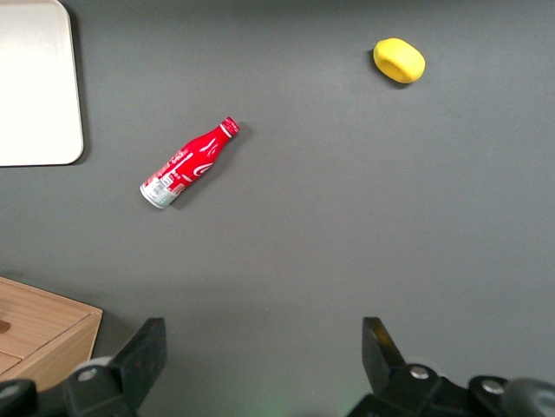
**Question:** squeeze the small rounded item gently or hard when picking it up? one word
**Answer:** Gently

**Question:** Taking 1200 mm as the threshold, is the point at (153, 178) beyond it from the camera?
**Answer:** No

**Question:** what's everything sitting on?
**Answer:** a plain grey surface

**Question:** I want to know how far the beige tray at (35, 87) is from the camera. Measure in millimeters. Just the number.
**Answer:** 561

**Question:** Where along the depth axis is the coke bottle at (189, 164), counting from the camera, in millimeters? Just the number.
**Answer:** 525

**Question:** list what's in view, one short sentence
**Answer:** A red Coke bottle, a yellow lemon-like object, part of a cream tray, part of a wooden box and the black gripper fingers.

